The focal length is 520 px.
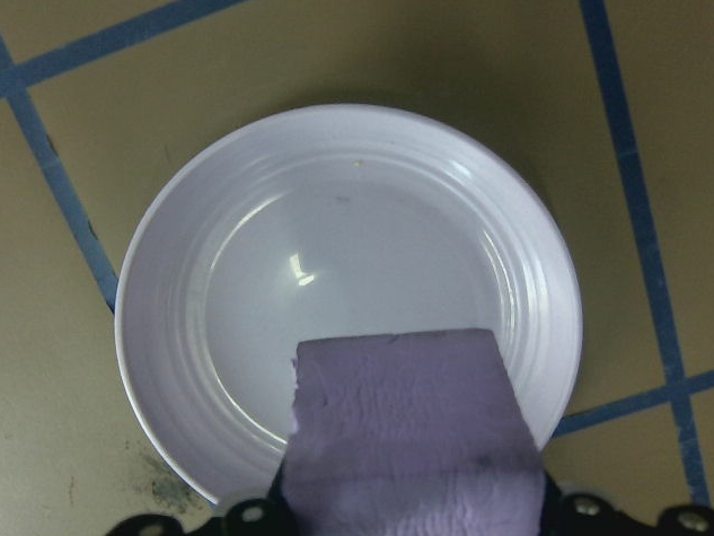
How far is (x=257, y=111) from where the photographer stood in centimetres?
22.2

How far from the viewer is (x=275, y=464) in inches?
10.15

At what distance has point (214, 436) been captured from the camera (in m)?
0.248

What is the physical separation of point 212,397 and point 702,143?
25.0 centimetres

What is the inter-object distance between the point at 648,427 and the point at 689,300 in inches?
2.68

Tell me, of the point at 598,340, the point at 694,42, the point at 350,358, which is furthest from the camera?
the point at 598,340

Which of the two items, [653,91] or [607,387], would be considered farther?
[607,387]

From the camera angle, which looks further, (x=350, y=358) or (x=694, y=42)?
(x=694, y=42)

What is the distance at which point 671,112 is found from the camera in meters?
0.222

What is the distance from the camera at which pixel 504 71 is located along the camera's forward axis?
0.715 feet

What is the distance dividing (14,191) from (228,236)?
0.097 metres

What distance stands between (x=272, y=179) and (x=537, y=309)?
13.0cm

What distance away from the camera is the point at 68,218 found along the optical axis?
9.24 inches

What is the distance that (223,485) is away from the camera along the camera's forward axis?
0.245 m

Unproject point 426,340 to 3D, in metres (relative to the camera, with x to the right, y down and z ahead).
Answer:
(0.020, 0.021, 0.151)

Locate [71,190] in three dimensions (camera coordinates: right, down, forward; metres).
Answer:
(-0.126, -0.034, 0.231)

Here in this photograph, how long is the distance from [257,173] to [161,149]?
4.6 centimetres

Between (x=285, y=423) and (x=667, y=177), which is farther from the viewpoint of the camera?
(x=285, y=423)

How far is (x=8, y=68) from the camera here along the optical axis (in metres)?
0.218

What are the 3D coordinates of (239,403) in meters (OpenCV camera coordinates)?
(-0.057, 0.065, 0.253)

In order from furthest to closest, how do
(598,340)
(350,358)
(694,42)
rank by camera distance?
(598,340), (694,42), (350,358)

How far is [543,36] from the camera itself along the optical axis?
21.4 centimetres

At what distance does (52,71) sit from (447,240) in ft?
0.600
